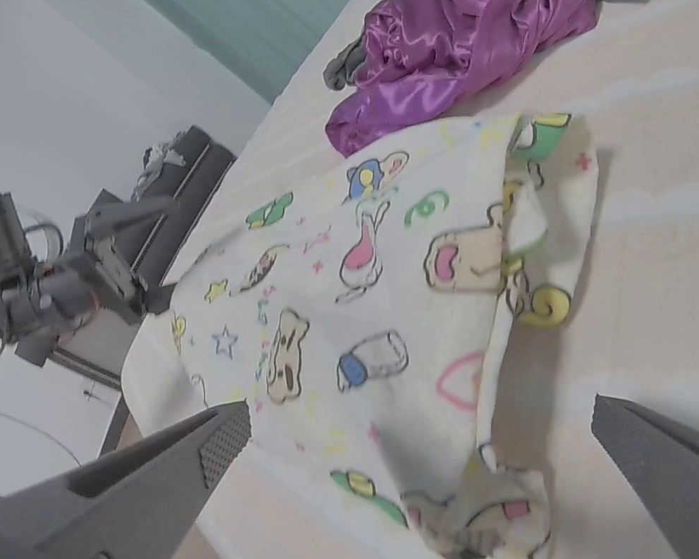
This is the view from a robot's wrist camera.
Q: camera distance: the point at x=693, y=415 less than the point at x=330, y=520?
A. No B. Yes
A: B. Yes
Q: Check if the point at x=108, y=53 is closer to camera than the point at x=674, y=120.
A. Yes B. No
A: B. No
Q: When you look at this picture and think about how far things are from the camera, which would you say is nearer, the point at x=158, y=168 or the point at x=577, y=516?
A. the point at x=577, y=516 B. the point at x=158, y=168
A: A. the point at x=577, y=516
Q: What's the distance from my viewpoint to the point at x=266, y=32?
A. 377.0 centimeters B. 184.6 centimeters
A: B. 184.6 centimeters
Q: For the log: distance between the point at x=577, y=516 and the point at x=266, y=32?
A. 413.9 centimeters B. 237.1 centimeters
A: B. 237.1 centimeters
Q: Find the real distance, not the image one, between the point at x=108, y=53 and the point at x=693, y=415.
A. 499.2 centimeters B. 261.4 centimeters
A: B. 261.4 centimeters
